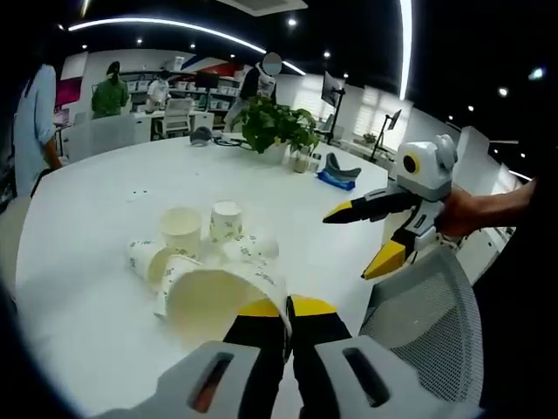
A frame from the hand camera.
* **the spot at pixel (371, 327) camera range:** 0.27 metres
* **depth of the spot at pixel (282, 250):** 0.38 metres
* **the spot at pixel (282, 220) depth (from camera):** 0.48 metres
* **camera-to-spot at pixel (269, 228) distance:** 0.44 metres
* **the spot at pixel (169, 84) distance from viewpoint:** 3.19 metres
